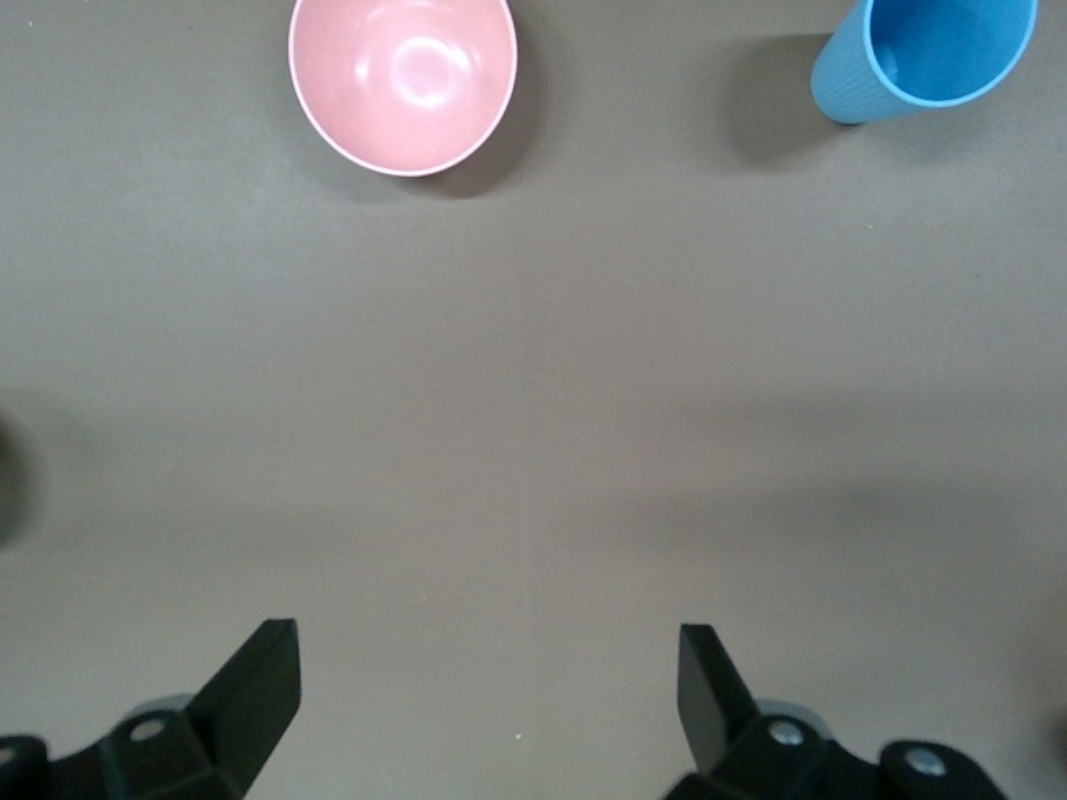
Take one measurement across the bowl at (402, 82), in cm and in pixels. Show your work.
True size: about 13.2 cm
Edge pixels: (295, 88), (512, 88)
Apparent size = 512 - 295 = 217 px
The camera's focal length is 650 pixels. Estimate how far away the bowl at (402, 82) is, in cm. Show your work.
Depth = focal length * true size / apparent size = 650 * 13.2 / 217 = 39.5 cm
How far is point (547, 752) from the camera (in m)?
0.53
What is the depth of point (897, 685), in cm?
50.7
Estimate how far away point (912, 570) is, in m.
0.49
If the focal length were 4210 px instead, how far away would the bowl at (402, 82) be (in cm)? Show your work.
Depth = focal length * true size / apparent size = 4210 * 13.2 / 217 = 256.1 cm
